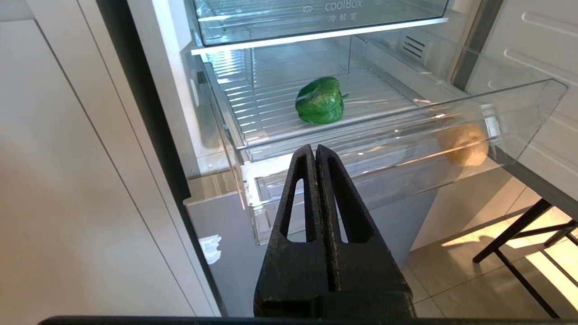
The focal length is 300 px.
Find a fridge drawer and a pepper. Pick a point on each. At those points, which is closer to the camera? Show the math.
Fridge drawer: pixel (390, 100), depth ≈ 63.6 cm
Pepper: pixel (319, 97), depth ≈ 50.5 cm
Comparison: 50.5 < 63.6
Answer: pepper
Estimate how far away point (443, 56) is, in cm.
58.9
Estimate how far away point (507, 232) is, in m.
1.084
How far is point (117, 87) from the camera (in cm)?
42.9
